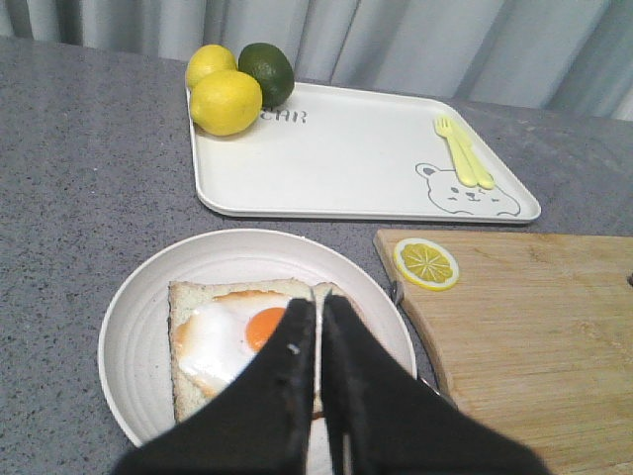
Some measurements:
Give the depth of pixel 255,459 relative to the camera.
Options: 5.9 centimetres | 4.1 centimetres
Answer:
5.9 centimetres
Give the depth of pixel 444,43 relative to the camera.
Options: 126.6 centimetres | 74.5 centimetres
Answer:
74.5 centimetres
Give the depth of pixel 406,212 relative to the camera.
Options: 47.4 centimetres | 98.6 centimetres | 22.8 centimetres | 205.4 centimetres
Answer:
47.4 centimetres
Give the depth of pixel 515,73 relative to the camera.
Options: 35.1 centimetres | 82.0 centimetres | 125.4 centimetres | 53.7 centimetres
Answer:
82.0 centimetres
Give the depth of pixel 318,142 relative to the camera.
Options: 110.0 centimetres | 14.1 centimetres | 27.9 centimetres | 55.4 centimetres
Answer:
55.4 centimetres
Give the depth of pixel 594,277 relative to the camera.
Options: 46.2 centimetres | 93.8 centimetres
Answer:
46.2 centimetres
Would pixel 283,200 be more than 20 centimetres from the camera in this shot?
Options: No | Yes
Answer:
Yes
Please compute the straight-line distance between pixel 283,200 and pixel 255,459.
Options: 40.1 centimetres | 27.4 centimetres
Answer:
40.1 centimetres
